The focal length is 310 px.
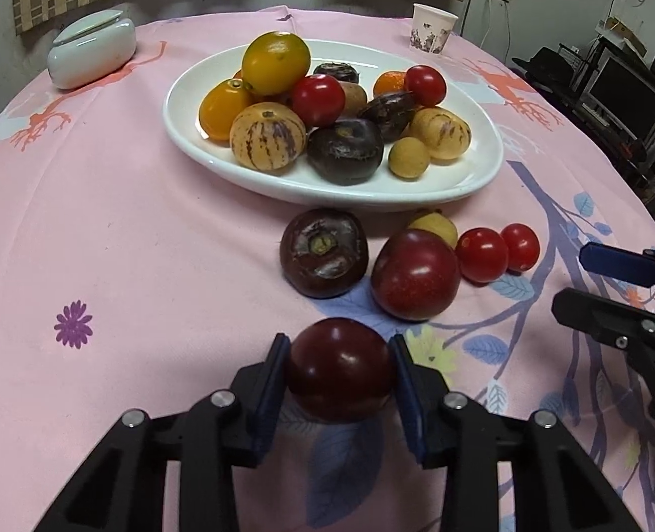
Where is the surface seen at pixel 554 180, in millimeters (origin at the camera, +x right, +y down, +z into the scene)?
(227, -85, 239)

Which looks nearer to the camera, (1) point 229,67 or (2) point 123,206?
(2) point 123,206

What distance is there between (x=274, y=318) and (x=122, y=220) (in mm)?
109

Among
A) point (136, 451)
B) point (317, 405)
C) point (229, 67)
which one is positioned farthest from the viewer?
point (229, 67)

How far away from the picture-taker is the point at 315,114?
0.515ft

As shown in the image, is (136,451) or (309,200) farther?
(309,200)

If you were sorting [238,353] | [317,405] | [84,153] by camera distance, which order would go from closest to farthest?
[317,405]
[238,353]
[84,153]

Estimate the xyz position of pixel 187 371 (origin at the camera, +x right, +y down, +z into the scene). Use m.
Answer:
(-0.059, 0.044, 0.114)

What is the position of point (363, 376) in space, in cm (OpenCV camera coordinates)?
(1.1, 3.6, 9.4)

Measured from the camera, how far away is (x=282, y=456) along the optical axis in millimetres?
102

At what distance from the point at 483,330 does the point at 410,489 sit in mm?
88

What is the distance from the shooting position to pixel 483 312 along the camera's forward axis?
14.9 cm

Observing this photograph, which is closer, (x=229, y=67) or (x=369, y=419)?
(x=369, y=419)

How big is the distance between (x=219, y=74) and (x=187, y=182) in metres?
0.126

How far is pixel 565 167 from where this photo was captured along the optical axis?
0.256 metres

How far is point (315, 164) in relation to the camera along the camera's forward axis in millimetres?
169

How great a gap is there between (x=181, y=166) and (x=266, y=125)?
7.2cm

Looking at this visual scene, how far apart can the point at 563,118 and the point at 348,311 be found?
47.5 centimetres

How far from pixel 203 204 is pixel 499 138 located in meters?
0.214

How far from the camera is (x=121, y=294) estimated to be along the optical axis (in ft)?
0.417

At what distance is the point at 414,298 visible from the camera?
12.0 cm

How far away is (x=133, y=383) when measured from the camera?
0.106 metres

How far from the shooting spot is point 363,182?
17.8cm
